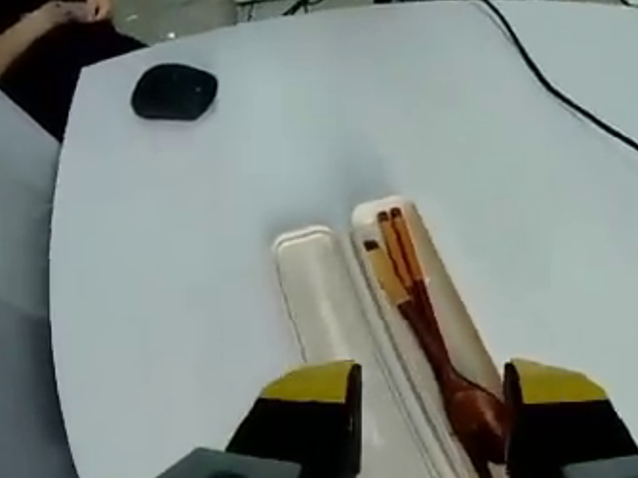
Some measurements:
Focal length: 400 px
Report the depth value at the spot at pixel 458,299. 25.9 cm
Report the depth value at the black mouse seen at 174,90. 36.7 cm
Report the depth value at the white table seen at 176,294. 29.4 cm
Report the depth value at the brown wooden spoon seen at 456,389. 23.8 cm
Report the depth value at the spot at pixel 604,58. 44.1 cm
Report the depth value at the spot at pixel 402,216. 30.4 cm
